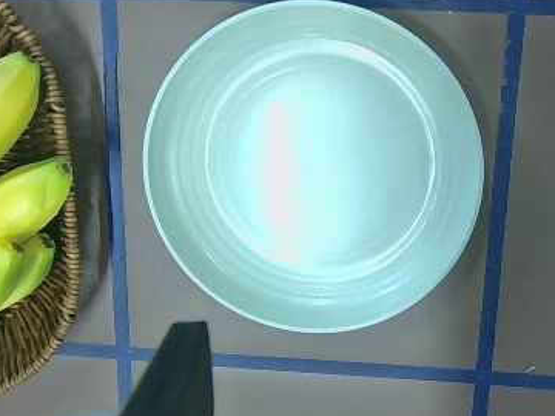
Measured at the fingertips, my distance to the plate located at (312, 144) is 28 centimeters.
